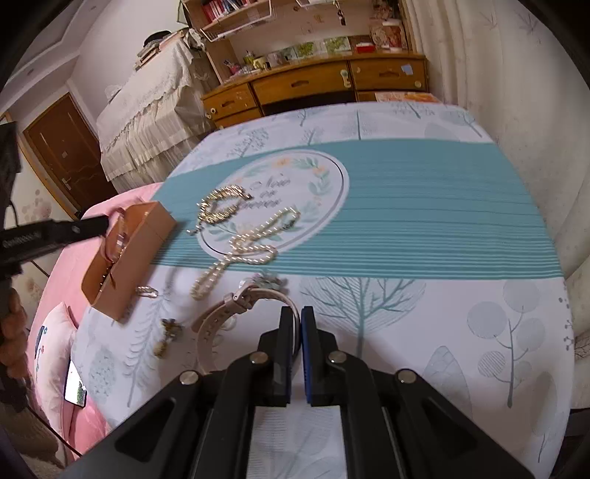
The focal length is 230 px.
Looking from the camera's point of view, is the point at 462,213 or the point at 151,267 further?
the point at 151,267

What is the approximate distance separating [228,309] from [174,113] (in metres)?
1.397

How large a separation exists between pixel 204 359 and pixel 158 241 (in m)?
0.225

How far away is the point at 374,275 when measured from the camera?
16.8 cm

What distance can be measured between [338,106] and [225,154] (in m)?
0.264

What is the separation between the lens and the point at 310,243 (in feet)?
0.678

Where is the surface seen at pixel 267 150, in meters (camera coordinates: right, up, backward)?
(-0.048, 0.178, -0.355)

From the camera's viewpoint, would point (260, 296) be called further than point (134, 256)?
No

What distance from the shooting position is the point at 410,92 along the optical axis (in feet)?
2.110

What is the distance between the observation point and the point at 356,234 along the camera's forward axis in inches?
7.79

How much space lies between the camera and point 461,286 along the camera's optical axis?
0.451 ft

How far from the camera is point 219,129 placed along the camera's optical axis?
1165 millimetres

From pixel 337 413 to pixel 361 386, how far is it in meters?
0.083

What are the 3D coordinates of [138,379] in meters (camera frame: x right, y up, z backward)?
(-0.168, -0.133, -0.168)

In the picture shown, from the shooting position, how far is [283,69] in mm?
796

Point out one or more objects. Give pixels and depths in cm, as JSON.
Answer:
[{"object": "tablecloth", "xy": [443, 206], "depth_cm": 18.4}, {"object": "beige watch", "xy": [229, 306], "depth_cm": 14.1}]

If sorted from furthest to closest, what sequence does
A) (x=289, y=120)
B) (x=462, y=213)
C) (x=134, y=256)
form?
(x=289, y=120) > (x=134, y=256) > (x=462, y=213)

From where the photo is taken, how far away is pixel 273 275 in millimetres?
198
